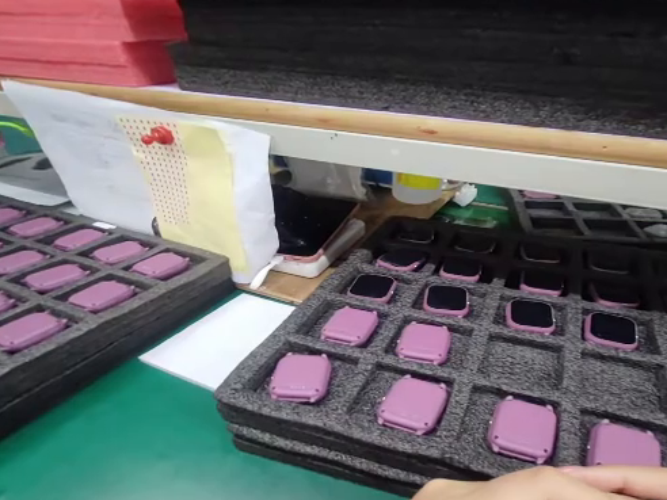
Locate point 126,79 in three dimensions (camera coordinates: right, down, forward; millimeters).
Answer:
(-167, -180, 420)

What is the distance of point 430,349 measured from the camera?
0.301 m

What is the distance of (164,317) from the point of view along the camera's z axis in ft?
1.404

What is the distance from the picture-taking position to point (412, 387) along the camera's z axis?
0.266 metres

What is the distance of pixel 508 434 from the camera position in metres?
0.224

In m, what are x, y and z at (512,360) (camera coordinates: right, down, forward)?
(0.135, 0.110, 0.302)

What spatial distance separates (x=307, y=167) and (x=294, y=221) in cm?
22.4

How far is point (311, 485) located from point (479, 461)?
5.12 inches

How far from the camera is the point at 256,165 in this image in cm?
38.6

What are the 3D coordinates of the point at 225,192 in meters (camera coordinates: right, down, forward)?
(-0.094, -0.064, 0.421)

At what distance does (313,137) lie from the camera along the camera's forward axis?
35.2 cm

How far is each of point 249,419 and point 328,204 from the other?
1.159 feet

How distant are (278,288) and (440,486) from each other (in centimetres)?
36.2

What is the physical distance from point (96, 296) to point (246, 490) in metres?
0.257

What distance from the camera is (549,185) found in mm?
292

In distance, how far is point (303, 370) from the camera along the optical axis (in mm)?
288

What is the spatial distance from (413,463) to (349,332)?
0.434 ft

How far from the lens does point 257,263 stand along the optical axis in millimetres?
456
